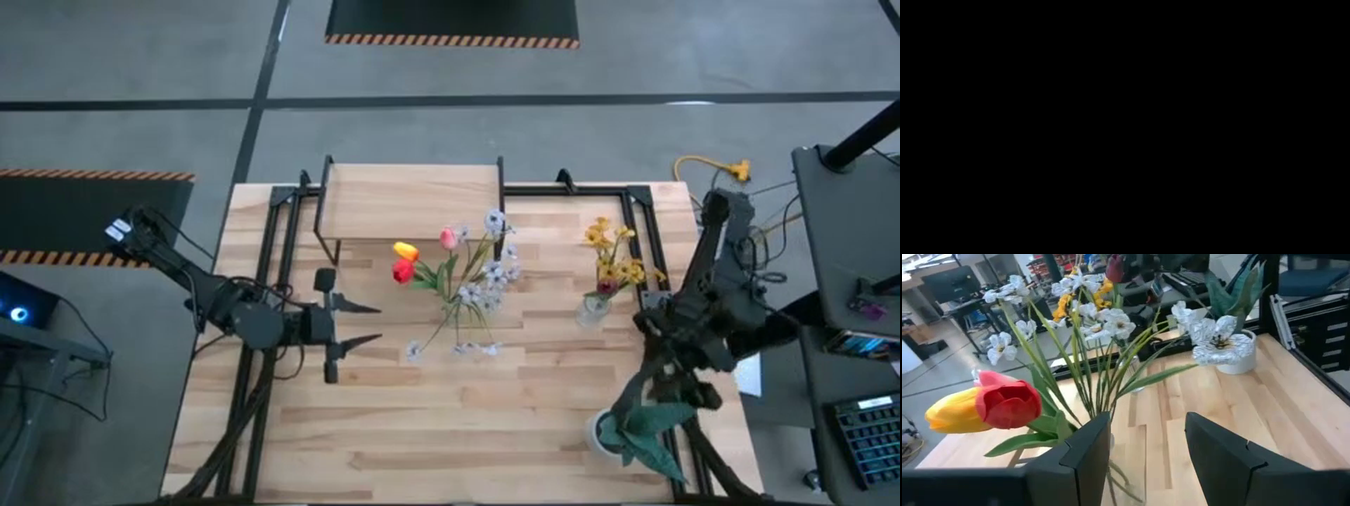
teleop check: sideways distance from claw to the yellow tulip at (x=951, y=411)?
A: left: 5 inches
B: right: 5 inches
A
